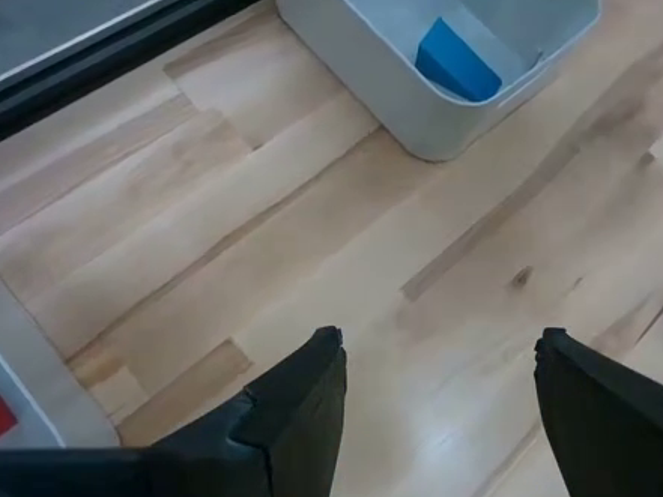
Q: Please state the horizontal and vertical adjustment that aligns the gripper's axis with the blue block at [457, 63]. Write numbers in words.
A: right: three centimetres, then up: seven centimetres
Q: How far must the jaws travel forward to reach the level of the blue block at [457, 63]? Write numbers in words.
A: twenty-seven centimetres
